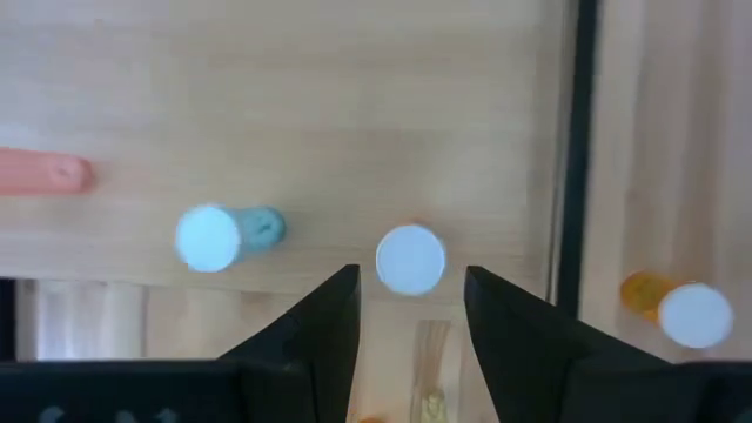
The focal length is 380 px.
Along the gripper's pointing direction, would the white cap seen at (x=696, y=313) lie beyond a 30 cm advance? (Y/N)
N
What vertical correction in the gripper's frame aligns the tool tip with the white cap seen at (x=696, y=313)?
down: 10.4 cm
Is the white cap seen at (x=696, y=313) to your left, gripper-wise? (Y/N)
N
